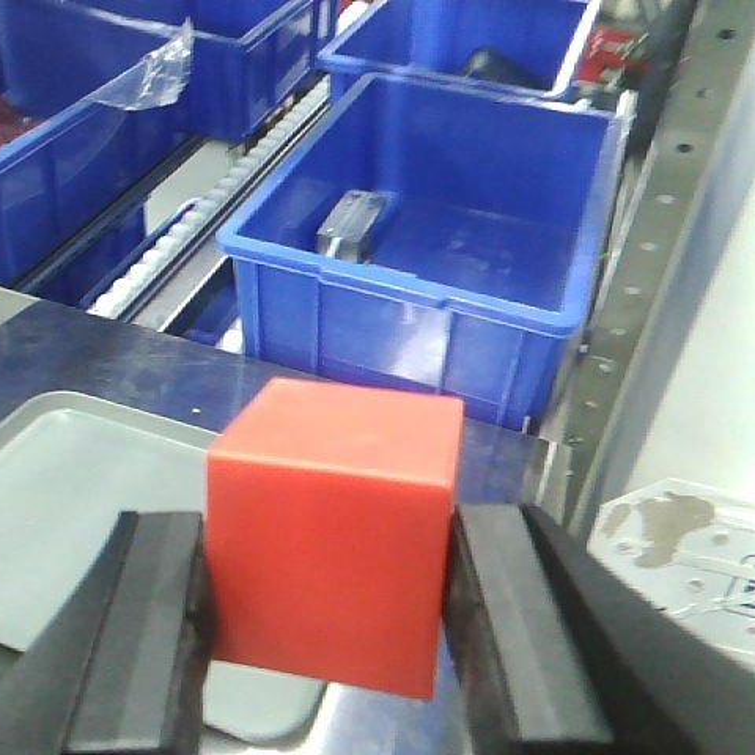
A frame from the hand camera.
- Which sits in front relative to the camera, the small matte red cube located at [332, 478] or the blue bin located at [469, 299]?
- The small matte red cube is closer.
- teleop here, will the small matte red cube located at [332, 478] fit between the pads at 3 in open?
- Yes.
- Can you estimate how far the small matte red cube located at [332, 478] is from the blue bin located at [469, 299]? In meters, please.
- ~0.588 m
